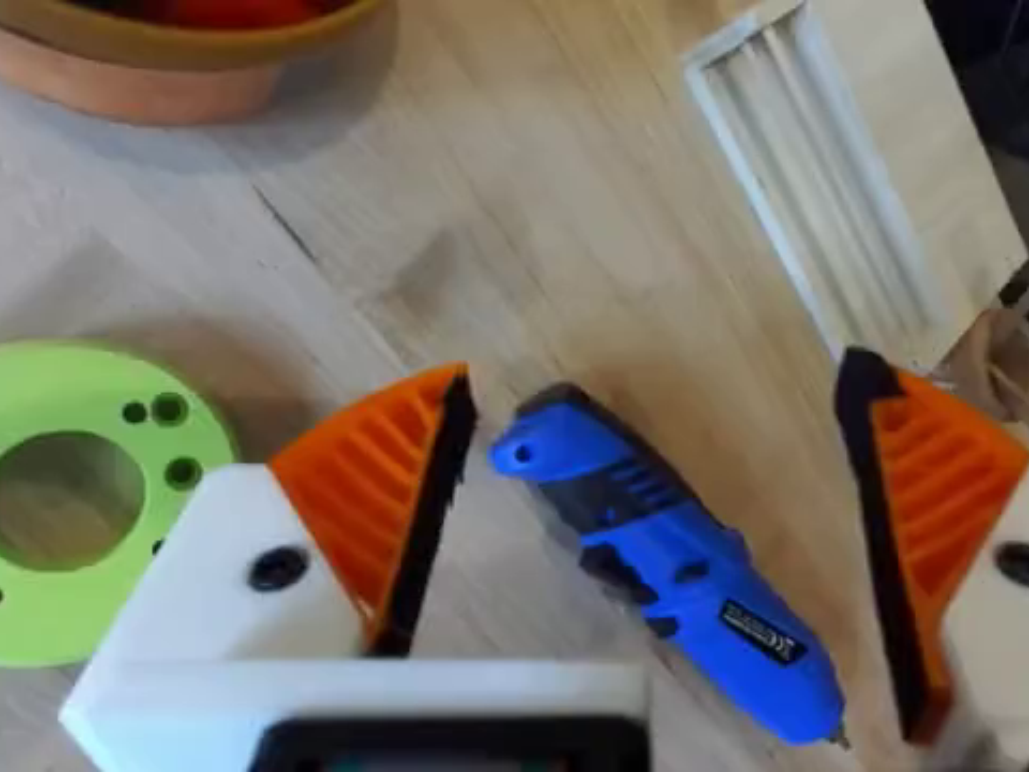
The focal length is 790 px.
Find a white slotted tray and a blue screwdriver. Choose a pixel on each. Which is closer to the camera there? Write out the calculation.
White slotted tray: at (817, 172), depth ≈ 37.6 cm
Blue screwdriver: at (667, 567), depth ≈ 29.8 cm
Compare the depths: 29.8 < 37.6
Answer: blue screwdriver
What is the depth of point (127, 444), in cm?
21.9
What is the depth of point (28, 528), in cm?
21.7
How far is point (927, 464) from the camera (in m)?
0.139
